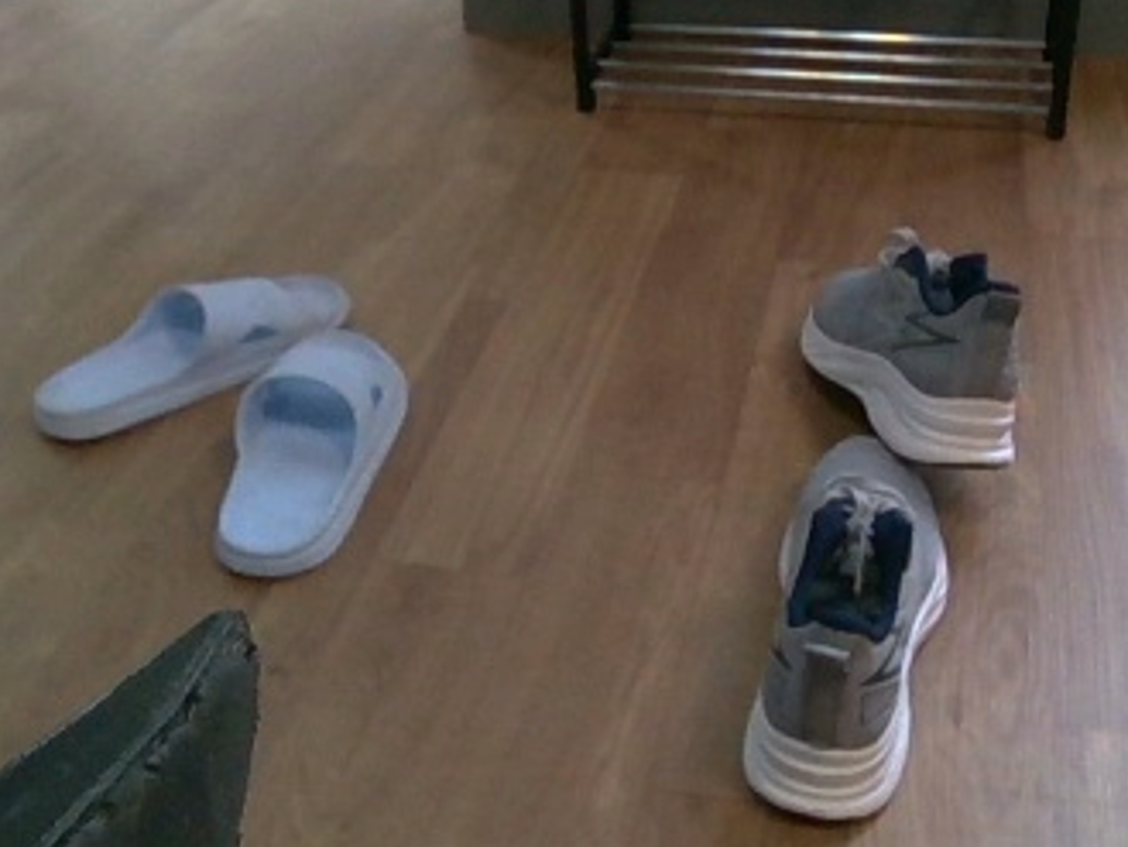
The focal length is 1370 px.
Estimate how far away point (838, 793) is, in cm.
70.5
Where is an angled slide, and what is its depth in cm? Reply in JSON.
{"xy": [207, 337], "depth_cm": 103.2}
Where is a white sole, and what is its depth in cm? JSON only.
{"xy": [924, 426], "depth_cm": 92.3}
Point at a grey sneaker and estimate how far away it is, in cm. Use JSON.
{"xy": [913, 330], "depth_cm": 95.5}
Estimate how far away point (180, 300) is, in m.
1.052
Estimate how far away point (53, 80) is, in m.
1.565
